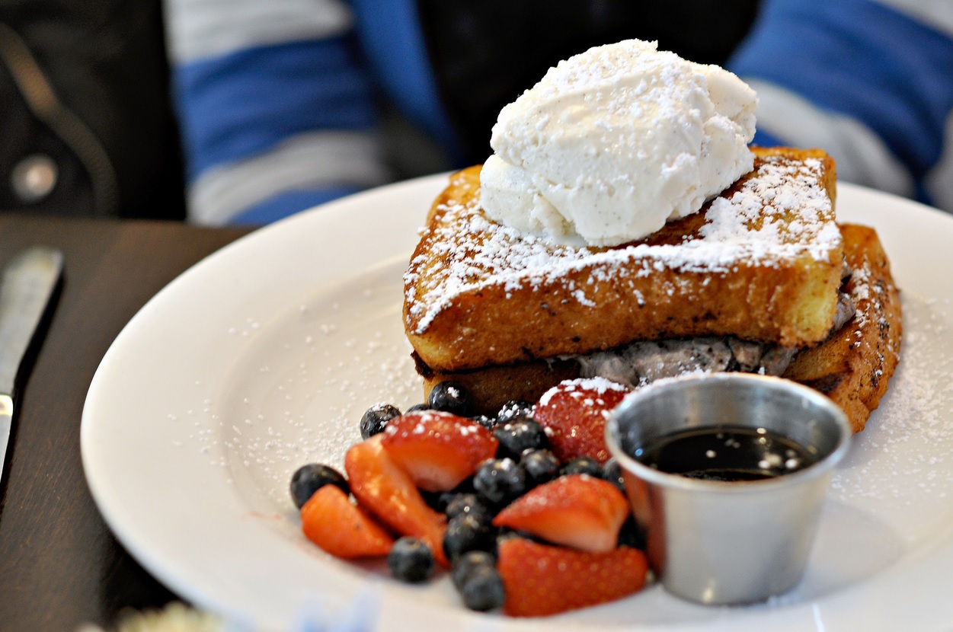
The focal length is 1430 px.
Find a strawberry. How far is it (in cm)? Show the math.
Pixel: (565, 576)
Endpoints: (502, 578), (645, 572)
Apparent size = √((645 − 502)² + (578 − 572)²) = 143 px
True size ≈ 3.3 cm
Distance = focal length × true size / apparent size = 1430 × 3.3 / 143 = 33.0 cm
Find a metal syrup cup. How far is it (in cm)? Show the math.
Pixel: (722, 512)
Endpoints: (724, 373), (732, 604)
Apparent size = √((732 − 724)² + (604 − 373)²) = 231 px
True size ≈ 5.2 cm
Distance = focal length × true size / apparent size = 1430 × 5.2 / 231 = 32.2 cm
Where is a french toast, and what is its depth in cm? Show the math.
Pixel: (660, 288)
Endpoints: (404, 304), (892, 281)
Apparent size = √((892 − 404)² + (304 − 281)²) = 489 px
True size ≈ 13.5 cm
Distance = focal length × true size / apparent size = 1430 × 13.5 / 489 = 39.5 cm
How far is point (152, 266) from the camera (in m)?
0.511
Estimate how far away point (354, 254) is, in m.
0.485
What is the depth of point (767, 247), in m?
0.384
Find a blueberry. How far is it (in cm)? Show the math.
Pixel: (315, 481)
Endpoints: (291, 488), (343, 475)
Apparent size = √((343 − 291)² + (488 − 475)²) = 54 px
True size ≈ 1.4 cm
Distance = focal length × true size / apparent size = 1430 × 1.4 / 54 = 37.1 cm
